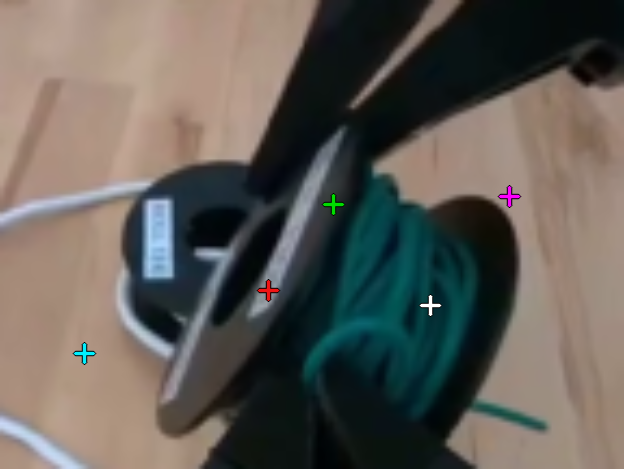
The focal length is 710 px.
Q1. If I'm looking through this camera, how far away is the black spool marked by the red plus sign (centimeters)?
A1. The black spool marked by the red plus sign sits about 12.3 cm away.

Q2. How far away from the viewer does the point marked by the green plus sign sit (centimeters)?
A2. Around 13.0 cm.

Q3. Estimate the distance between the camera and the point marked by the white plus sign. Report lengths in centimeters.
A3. 12.0 cm or so.

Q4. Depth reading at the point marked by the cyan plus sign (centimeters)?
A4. 24.1 cm or so.

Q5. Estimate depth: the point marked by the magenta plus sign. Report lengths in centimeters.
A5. Estimated at 30.7 cm.

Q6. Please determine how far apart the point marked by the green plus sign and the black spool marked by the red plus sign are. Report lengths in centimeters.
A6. Just about 2.0 cm.

